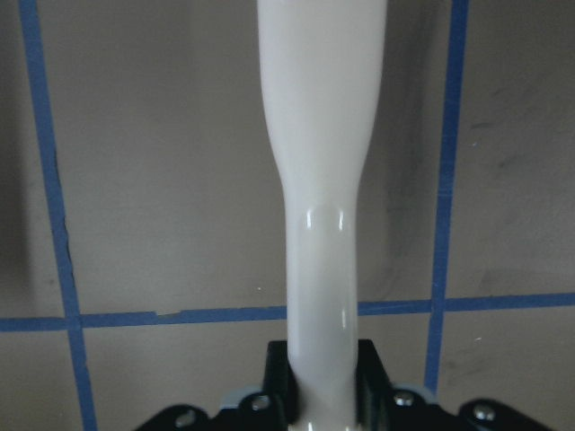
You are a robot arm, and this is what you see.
From the viewpoint of this photo, the surface at (518, 43) is 24.5 cm away.
Looking through the camera, the surface at (458, 391) is about 30.5 cm away.
The camera's distance to the surface at (53, 145) comes out to 24.6 cm.
Looking through the camera, the surface at (369, 265) is about 27.6 cm away.
The depth of the surface at (539, 100) is 25.4 cm.
Looking through the camera, the surface at (41, 350) is about 28.0 cm away.
